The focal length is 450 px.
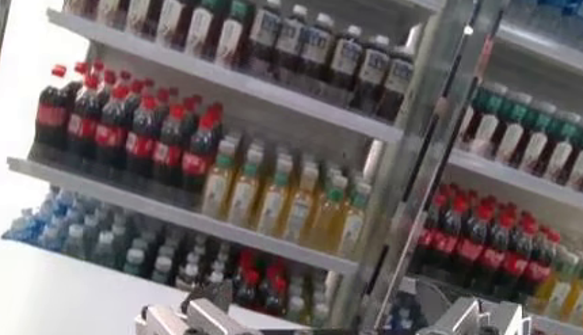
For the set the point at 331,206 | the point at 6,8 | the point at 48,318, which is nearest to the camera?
the point at 48,318

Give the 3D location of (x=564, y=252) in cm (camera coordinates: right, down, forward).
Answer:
(77.6, 24.2, 122.8)

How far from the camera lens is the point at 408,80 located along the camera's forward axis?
3.722 ft

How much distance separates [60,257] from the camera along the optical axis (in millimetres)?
583

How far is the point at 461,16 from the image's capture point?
1.014 meters

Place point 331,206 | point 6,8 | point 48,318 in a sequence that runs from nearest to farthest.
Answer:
point 48,318 < point 6,8 < point 331,206

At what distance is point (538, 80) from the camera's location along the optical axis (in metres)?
1.419

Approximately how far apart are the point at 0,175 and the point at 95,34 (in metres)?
0.861

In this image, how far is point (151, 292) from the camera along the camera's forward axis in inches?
22.85

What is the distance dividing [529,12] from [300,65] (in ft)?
2.038

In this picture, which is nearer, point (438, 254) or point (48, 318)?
point (48, 318)

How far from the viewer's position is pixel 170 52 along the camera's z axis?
1.053m

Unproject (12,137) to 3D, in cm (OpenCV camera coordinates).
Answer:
(-99.1, -10.5, 160.4)

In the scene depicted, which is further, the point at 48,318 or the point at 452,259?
the point at 452,259

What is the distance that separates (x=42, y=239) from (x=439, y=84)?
102.5cm

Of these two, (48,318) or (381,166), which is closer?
(48,318)

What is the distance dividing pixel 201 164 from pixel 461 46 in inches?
26.11

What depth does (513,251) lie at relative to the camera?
1.192 meters

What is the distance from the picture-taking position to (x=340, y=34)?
1.123 m

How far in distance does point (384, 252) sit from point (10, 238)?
0.905 metres

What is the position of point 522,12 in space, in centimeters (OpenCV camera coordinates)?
(60.2, -40.1, 114.3)

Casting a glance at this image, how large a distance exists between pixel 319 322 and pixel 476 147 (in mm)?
625

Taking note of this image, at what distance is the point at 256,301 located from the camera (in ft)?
3.822
